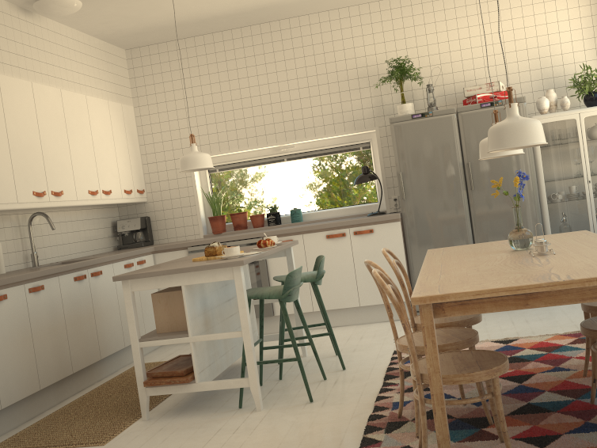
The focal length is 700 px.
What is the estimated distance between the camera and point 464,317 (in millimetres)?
3677

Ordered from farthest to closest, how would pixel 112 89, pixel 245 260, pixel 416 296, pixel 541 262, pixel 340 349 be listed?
pixel 112 89
pixel 340 349
pixel 245 260
pixel 541 262
pixel 416 296

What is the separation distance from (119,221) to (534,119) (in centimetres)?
508

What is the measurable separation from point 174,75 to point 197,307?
345 cm

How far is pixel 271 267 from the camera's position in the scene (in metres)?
6.29

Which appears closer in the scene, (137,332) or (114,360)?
(137,332)

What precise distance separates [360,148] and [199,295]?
3048 mm

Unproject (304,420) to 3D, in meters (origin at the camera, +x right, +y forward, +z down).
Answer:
(0.03, 3.68, 1.03)

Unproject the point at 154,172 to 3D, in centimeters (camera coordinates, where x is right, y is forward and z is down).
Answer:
(-144, 707, -52)

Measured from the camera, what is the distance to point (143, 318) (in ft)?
20.2

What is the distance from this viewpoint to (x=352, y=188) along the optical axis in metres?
6.83

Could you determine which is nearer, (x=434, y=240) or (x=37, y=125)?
(x=37, y=125)

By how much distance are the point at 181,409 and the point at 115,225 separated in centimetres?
323

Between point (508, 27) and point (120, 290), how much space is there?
4097 millimetres

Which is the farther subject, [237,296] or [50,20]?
[50,20]

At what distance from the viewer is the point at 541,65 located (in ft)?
20.4

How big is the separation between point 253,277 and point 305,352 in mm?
1276

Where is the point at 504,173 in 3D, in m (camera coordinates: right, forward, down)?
(1.73, 5.85, -0.42)

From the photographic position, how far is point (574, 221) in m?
5.81

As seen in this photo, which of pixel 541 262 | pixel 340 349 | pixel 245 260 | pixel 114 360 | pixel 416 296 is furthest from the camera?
pixel 114 360

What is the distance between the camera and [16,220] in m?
5.50

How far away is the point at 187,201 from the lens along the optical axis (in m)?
7.01

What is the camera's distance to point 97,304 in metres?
5.43
